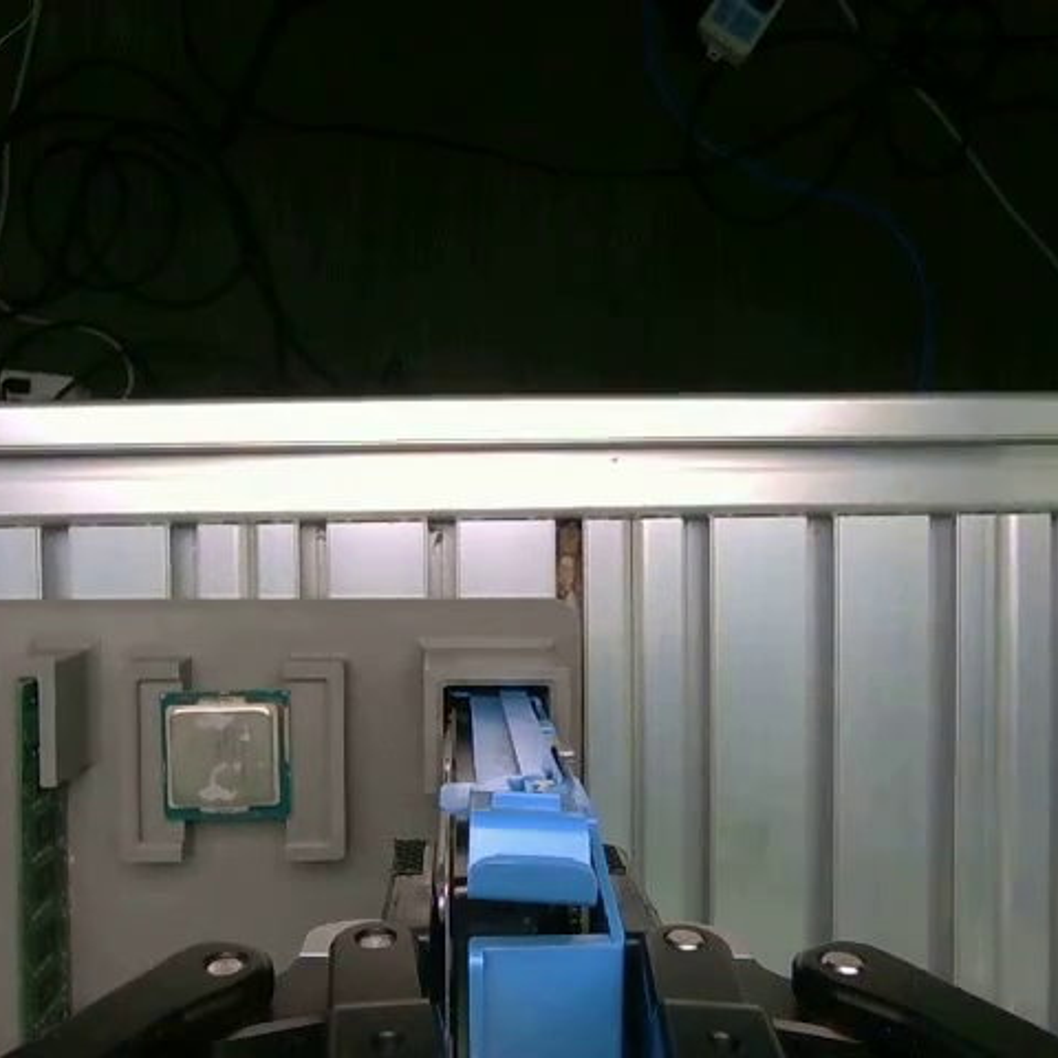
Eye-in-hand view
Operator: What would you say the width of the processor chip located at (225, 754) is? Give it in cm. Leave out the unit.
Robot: 4
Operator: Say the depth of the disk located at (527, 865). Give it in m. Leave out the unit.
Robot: 0.12
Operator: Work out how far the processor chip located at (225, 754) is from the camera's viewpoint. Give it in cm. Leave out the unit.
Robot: 25
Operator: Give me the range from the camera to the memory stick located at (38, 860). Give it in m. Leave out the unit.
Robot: 0.24
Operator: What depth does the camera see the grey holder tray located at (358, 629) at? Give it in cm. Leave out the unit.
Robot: 26
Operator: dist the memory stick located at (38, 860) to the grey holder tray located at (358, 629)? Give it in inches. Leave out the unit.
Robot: 4
